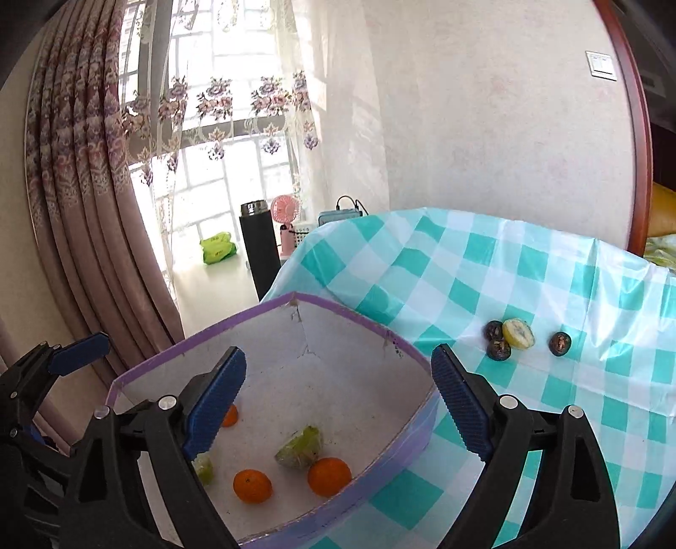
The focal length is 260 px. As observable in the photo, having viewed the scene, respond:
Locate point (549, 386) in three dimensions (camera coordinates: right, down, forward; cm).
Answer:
(30.1, 15.3, 25.9)

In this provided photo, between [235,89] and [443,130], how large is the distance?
81.6 centimetres

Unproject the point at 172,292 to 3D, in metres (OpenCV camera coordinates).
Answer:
(-0.555, 0.040, 0.730)

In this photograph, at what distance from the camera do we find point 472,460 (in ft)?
0.69

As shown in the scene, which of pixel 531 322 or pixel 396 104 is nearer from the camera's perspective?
pixel 531 322

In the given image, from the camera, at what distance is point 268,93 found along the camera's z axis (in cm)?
82.3

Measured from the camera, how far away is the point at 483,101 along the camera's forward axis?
60.9 centimetres

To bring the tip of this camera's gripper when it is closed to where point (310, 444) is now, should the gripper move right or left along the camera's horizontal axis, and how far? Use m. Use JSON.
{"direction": "left", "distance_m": 0.031}

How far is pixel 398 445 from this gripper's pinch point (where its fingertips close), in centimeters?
10.1

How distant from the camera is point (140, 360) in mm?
603

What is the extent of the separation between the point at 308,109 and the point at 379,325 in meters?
1.00

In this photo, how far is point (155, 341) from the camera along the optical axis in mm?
622

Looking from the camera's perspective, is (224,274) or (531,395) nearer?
(531,395)

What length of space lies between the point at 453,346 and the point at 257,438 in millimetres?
324

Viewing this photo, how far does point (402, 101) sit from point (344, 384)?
2.916 ft

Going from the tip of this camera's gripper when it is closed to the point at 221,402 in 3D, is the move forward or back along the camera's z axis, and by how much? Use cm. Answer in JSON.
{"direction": "back", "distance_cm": 4.4}

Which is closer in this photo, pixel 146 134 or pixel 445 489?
pixel 445 489

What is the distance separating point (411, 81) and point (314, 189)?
63.7cm

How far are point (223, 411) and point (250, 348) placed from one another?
28.4 cm

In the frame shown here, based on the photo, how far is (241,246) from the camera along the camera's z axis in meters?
0.97

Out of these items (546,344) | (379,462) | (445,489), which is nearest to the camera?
(379,462)

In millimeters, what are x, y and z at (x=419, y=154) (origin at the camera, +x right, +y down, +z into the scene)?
(298, -468, 862)

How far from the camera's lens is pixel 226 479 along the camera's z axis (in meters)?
0.22

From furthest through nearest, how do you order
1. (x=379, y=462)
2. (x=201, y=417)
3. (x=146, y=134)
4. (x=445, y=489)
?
1. (x=146, y=134)
2. (x=445, y=489)
3. (x=379, y=462)
4. (x=201, y=417)

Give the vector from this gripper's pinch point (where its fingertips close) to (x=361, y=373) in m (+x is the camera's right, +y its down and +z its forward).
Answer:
(0.026, 0.084, 0.192)

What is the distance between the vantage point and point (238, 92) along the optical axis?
78.0cm

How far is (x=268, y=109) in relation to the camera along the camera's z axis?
33.96 inches
